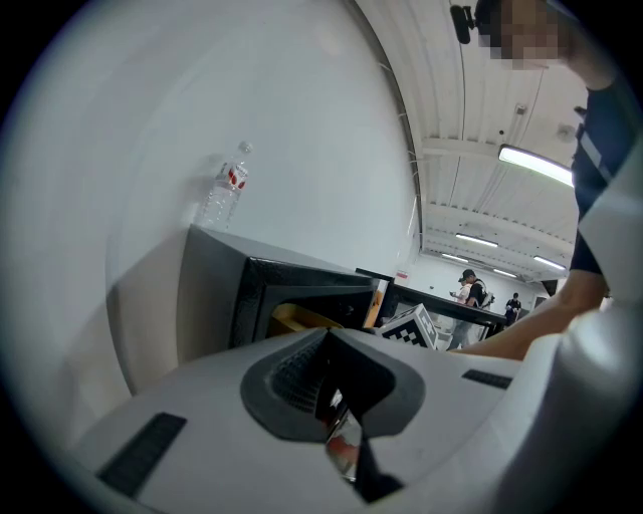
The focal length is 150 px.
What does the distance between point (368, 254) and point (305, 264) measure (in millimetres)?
1186

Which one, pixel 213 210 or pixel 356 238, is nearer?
pixel 213 210

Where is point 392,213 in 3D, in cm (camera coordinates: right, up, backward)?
(76.3, 46.8, -157.3)

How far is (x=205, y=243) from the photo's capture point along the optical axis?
17.2 cm

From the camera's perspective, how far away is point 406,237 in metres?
2.651

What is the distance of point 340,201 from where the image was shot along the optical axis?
0.777 meters

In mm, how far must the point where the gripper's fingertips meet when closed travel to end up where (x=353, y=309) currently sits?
307

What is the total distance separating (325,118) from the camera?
0.535 metres

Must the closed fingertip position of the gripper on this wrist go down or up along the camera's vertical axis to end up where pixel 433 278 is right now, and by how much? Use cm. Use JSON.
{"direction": "down", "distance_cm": 79.5}

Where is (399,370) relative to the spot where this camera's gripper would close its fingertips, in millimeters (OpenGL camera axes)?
(25, 3, 58)

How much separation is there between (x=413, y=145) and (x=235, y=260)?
2.354 meters

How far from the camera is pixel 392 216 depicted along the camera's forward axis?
1602 mm

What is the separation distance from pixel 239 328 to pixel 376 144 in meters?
1.288

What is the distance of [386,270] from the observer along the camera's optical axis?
1.973 metres

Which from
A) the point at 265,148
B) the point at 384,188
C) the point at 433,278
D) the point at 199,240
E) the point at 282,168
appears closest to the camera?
the point at 199,240

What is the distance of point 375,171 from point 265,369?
1244 millimetres

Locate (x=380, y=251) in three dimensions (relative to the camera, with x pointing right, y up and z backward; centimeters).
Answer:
(59.2, 3.9, -153.2)

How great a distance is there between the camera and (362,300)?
388 millimetres

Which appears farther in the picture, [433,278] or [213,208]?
[433,278]

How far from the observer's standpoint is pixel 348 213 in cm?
86.5

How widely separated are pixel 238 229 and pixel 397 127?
1.798 meters

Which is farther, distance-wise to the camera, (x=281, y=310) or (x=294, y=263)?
(x=281, y=310)

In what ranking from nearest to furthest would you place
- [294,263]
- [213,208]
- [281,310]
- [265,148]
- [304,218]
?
1. [294,263]
2. [213,208]
3. [281,310]
4. [265,148]
5. [304,218]

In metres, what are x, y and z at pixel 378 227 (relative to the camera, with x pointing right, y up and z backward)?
(0.496, 0.255, -1.325)

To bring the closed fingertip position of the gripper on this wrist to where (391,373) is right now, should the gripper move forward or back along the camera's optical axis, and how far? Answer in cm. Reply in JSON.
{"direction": "back", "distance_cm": 5.8}

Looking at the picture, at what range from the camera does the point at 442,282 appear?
452.4 centimetres

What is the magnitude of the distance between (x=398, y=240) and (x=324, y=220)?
1.823 m
